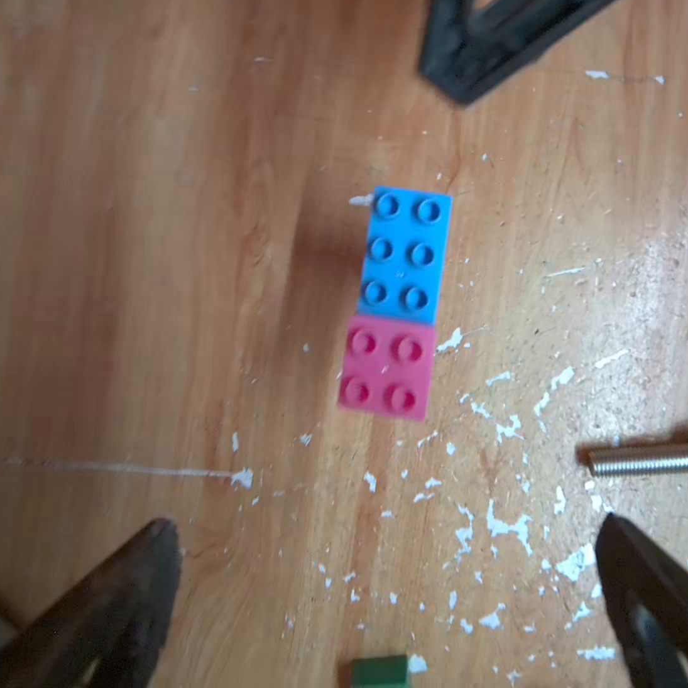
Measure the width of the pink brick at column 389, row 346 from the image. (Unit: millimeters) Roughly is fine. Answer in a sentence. The real-world width of the pink brick at column 389, row 346 is close to 31 mm.
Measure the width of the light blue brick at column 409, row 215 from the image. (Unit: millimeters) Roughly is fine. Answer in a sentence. The real-world width of the light blue brick at column 409, row 215 is close to 29 mm.
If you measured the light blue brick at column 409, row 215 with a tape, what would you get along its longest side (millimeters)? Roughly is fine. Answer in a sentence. The length of the light blue brick at column 409, row 215 is about 45 mm.
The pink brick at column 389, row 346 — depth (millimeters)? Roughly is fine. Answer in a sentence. From the lens, the pink brick at column 389, row 346 is about 149 mm away.
